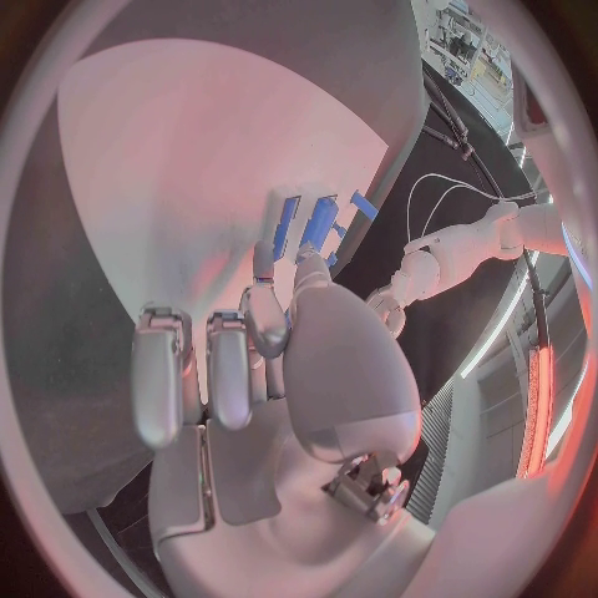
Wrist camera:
Estimate the camera's range to the point at (x=233, y=168).
1. 0.076 metres 2. 0.112 metres 3. 0.165 metres 4. 0.244 metres
1.
Is the distance from the camera to the point at (x=214, y=275) greater than the distance to the point at (x=320, y=234)?
1. No 2. Yes
1.
If I'm looking through this camera, how far away is the point at (x=312, y=173)?
1. 0.480 metres 2. 0.129 metres 3. 0.249 metres 4. 0.924 metres
2.
